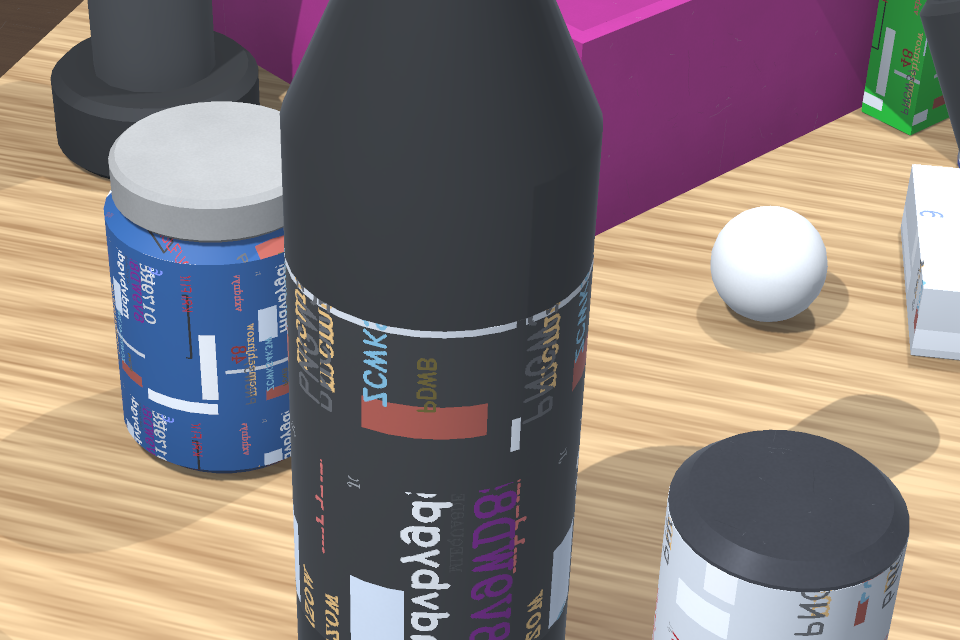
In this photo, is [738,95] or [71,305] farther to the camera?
[738,95]

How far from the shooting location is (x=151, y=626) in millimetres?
568

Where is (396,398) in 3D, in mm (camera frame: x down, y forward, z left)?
(19, 449, 20)

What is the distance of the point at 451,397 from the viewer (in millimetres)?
448

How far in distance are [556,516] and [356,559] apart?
5.3 cm

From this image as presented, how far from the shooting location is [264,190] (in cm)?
57.2

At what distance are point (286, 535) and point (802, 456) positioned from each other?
0.733ft

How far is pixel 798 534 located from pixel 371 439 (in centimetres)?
10.9

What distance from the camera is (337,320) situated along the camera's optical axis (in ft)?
1.46

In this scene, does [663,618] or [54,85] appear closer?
[663,618]

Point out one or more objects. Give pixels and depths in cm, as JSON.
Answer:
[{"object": "jar", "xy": [201, 285], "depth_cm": 57.8}]

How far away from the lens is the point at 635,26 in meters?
0.71

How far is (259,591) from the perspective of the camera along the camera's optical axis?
0.58 metres

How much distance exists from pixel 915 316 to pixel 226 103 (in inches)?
10.27

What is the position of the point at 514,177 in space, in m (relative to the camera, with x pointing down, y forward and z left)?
(-0.031, 0.420, -0.008)

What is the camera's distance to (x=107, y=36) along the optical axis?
761 mm

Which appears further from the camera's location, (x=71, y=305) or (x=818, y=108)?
(x=818, y=108)

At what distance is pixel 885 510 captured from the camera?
1.358 ft
